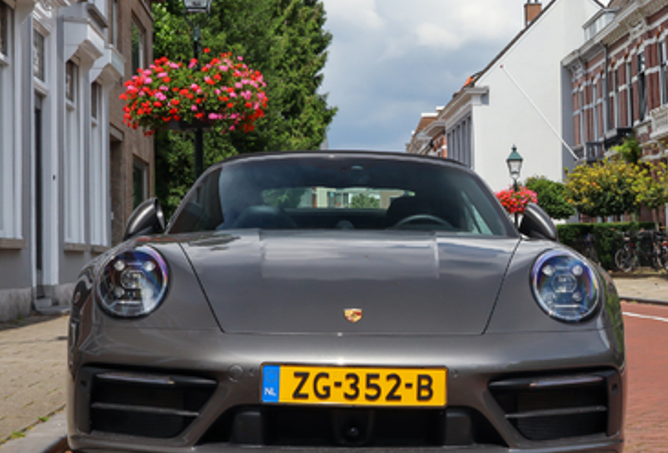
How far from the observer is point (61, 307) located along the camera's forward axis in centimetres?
1630

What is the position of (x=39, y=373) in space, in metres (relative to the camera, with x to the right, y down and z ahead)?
(-1.93, 0.96, 8.06)

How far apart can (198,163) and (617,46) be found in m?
37.9

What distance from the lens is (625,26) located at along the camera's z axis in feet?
148

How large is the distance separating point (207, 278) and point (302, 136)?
1573 inches

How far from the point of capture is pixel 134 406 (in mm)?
4056

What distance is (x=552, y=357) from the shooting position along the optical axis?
402 centimetres

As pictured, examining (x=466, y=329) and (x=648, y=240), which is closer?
(x=466, y=329)

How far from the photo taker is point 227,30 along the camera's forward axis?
1392 inches

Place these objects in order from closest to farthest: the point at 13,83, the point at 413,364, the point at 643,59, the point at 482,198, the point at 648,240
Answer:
the point at 413,364
the point at 482,198
the point at 13,83
the point at 648,240
the point at 643,59

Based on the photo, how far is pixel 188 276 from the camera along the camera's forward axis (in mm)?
4241

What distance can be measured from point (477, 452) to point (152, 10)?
1156 inches

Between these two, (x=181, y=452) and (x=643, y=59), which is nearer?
(x=181, y=452)

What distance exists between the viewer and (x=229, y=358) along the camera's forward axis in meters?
3.91

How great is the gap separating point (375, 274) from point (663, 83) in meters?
38.6

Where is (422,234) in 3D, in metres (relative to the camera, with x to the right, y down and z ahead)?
(0.36, 0.03, 4.86)

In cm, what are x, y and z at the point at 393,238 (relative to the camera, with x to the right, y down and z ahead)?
(23, 5, 471)

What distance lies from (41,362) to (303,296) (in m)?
5.14

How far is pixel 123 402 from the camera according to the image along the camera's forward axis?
13.4 ft

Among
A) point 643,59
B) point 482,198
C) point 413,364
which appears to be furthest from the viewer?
point 643,59

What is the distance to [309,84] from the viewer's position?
50740 mm

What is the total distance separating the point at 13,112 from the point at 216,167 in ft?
31.5
